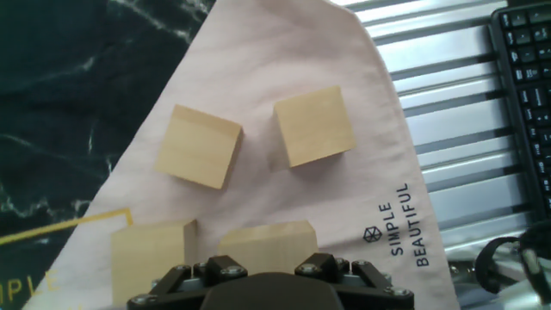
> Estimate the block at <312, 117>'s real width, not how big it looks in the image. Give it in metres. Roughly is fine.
0.06 m.
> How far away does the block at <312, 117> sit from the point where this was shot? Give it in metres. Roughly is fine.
0.34 m.
